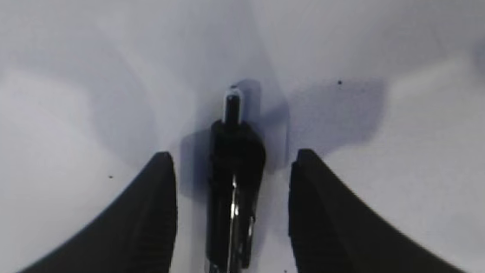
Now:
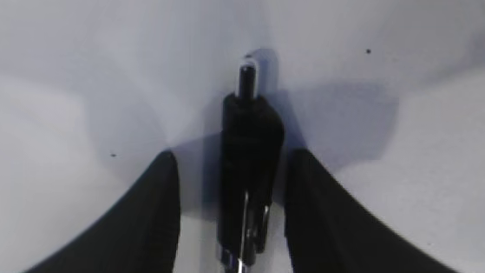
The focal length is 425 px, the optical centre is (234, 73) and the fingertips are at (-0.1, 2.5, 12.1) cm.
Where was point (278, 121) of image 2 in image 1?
[260, 144]
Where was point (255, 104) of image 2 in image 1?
[239, 131]
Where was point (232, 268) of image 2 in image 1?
out of view
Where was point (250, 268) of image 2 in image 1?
out of view
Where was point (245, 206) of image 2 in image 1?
[231, 224]
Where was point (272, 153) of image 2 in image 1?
[256, 172]
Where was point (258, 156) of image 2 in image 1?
[242, 176]
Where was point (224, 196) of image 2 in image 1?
[211, 212]
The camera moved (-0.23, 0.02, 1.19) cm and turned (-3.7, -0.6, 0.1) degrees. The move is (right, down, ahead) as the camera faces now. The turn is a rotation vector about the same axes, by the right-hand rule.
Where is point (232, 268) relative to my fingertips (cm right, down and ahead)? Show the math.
In image 1: out of view, so can't triangulate
Depth by eye ≈ 12.1 cm
Right of the camera = (x - centre x) * depth / focal length = (232 - 234) * 12.1 / 425 = -0.1 cm
Down from the camera = (y - centre y) * depth / focal length = (268 - 73) * 12.1 / 425 = 5.6 cm
From the fingertips = (right, down, depth) - fingertips = (-0.1, 5.6, 12.1) - (-0.1, 2.5, 12.1) = (0.0, 3.1, 0.0) cm
Is that point where the fingertips would close? no
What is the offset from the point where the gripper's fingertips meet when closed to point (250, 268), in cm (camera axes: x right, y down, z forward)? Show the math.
In image 1: out of view, so can't triangulate
Depth by eye ≈ 12.4 cm
Right of the camera = (x - centre x) * depth / focal length = (250 - 234) * 12.4 / 425 = 0.5 cm
Down from the camera = (y - centre y) * depth / focal length = (268 - 73) * 12.4 / 425 = 5.7 cm
From the fingertips = (right, down, depth) - fingertips = (0.5, 5.7, 12.4) - (-0.1, 2.5, 12.1) = (0.6, 3.2, 0.3) cm
Is that point where the fingertips would close? no
